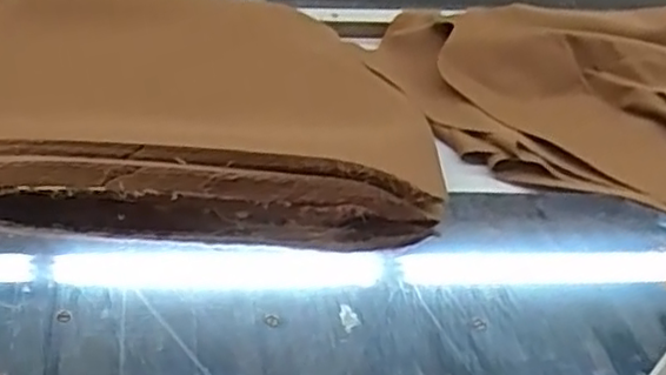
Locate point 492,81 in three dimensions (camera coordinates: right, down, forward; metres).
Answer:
(0.125, -0.088, 0.685)

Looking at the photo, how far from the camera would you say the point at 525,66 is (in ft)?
2.30

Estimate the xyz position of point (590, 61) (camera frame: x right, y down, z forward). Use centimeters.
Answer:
(21.0, -10.7, 72.2)

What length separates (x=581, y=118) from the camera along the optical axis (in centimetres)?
70.0

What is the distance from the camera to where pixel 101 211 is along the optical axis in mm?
471

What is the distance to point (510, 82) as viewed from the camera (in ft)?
2.27

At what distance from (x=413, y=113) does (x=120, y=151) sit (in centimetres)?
24.4

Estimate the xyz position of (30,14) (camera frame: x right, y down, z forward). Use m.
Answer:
(-0.271, -0.157, 0.631)

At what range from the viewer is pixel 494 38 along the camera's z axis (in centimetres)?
70.6

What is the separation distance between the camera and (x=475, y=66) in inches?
26.89

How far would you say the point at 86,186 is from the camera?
45.8cm

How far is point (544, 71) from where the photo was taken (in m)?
0.71

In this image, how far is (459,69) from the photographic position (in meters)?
0.68
